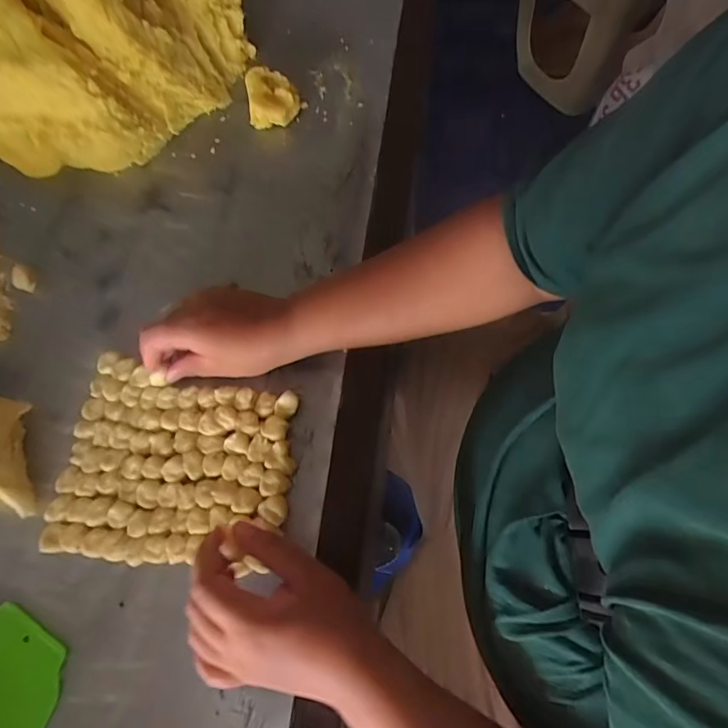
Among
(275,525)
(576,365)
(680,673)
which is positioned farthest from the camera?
(275,525)

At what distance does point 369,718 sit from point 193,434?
0.252m

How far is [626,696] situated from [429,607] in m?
0.285

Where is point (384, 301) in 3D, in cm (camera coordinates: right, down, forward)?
(1.6, -5.1, 39.3)

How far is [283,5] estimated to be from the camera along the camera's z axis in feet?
2.193

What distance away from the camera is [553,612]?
0.959ft

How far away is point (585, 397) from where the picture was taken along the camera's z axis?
25.3 cm

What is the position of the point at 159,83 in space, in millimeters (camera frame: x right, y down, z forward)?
(-220, -303, 523)

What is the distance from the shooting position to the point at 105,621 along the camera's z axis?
1.291ft

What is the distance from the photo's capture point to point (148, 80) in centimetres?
51.8

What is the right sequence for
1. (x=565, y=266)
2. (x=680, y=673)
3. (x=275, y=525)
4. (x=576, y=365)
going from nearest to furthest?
(x=680, y=673) → (x=576, y=365) → (x=565, y=266) → (x=275, y=525)

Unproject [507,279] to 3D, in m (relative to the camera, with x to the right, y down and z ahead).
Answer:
(0.114, -0.067, 0.386)

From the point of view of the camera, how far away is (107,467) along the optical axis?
0.422m

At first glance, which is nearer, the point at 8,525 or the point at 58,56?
the point at 8,525

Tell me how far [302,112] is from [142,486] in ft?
1.408

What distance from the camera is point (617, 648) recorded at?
0.713 ft

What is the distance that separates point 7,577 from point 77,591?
0.210 ft

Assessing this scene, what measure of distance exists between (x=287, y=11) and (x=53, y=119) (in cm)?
36.3

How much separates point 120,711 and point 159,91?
1.918 feet

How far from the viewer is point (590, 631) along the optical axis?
28.4 centimetres

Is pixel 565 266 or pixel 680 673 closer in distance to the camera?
pixel 680 673

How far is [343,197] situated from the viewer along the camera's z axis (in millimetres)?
500

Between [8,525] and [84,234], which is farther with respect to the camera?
[84,234]
